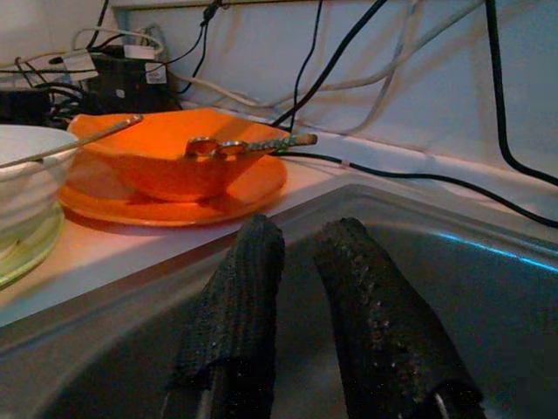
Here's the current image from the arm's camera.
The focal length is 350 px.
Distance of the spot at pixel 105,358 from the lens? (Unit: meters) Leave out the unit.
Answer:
0.172
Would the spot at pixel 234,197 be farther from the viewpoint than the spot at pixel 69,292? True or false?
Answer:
True.
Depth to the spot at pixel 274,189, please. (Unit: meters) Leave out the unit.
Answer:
0.337
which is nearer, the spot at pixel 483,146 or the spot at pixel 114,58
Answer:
spot at pixel 483,146
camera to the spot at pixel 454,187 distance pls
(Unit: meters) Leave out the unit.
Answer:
0.374
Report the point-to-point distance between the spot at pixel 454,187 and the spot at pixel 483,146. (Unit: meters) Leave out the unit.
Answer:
0.050
